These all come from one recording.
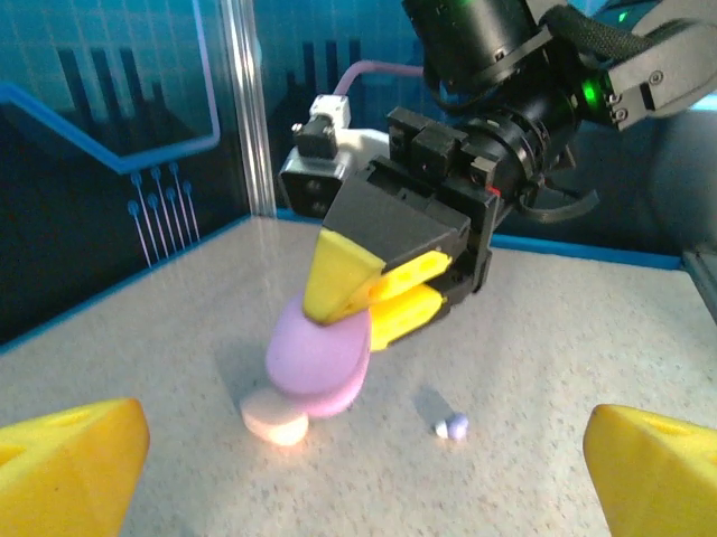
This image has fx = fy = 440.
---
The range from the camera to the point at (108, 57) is 57 cm.
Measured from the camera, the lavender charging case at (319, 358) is 17 cm away.
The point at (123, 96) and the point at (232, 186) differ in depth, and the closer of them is the point at (123, 96).
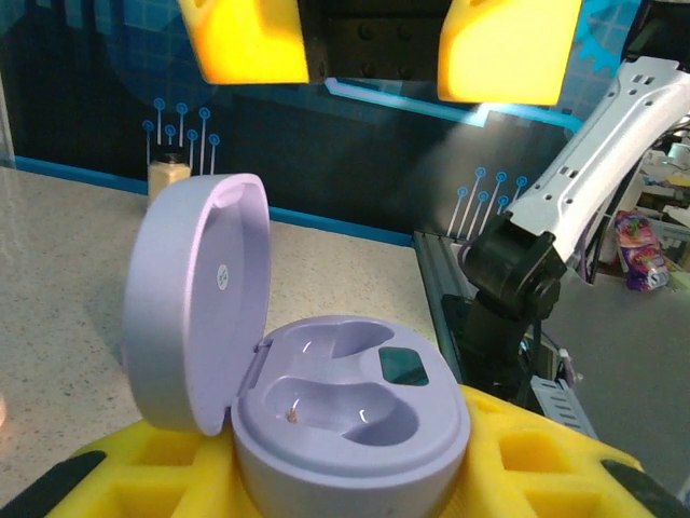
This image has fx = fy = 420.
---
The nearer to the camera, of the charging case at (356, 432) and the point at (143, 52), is the charging case at (356, 432).
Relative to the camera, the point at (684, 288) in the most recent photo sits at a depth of 76 cm.
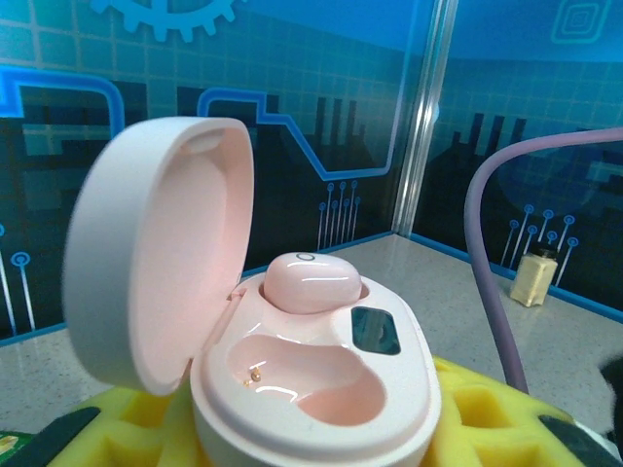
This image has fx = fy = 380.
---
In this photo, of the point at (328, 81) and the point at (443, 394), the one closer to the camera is the point at (443, 394).
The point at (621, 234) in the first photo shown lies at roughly 66 cm from the camera.
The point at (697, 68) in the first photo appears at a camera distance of 21 cm.
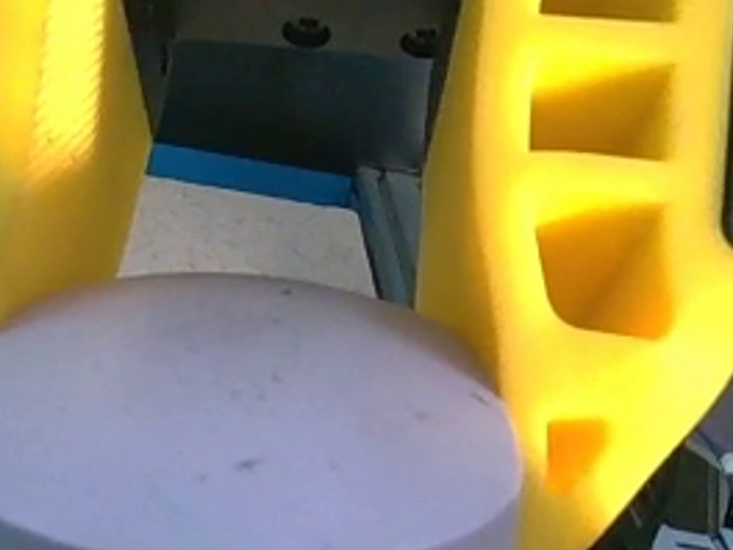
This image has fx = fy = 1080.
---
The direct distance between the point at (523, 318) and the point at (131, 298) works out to 3 cm.
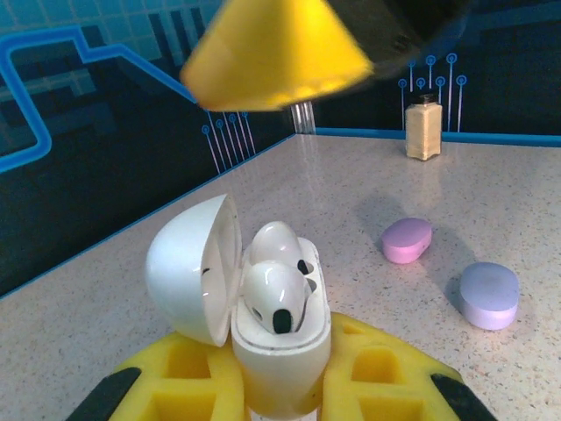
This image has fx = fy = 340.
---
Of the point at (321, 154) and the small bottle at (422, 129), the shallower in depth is the small bottle at (422, 129).
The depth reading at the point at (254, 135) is 78 cm.
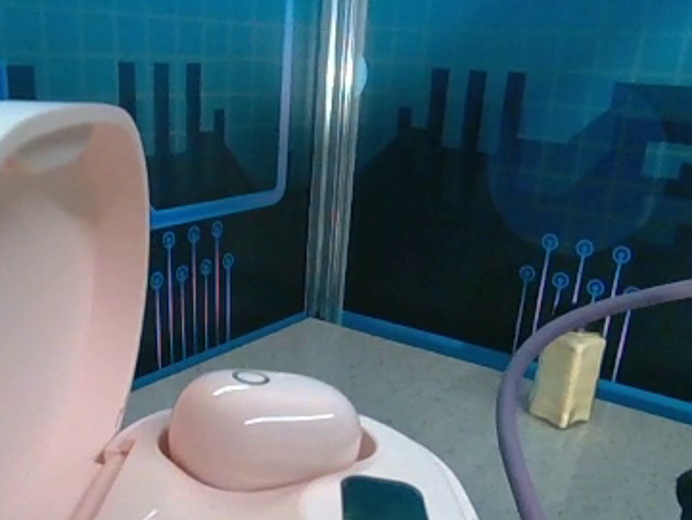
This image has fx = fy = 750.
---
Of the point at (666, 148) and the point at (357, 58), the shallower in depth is the point at (666, 148).
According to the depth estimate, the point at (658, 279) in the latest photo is 78 cm from the camera.
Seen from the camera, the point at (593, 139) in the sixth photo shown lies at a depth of 80 cm.
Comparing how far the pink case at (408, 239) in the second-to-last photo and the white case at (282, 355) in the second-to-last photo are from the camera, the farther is the pink case.
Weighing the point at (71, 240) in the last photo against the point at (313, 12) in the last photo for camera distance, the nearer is the point at (71, 240) in the last photo.
